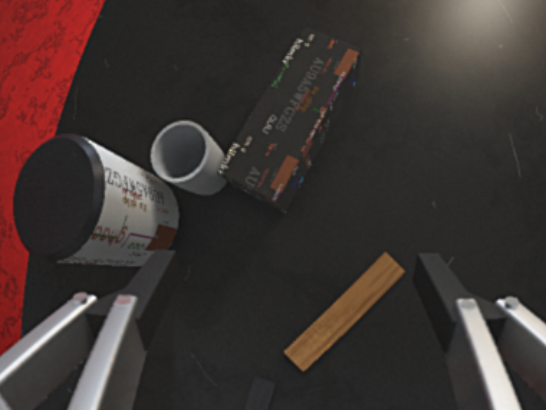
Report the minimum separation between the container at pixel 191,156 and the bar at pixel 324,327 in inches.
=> 4.7
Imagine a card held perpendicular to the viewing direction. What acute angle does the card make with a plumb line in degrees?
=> 76
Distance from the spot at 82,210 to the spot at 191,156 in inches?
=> 4.7
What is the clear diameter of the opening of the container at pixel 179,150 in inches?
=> 1.4
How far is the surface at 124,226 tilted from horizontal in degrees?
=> 90
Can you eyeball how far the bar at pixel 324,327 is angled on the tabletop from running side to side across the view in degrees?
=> 44
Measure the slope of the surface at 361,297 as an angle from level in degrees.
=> 0
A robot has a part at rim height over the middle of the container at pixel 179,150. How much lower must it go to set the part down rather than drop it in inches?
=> 2.0
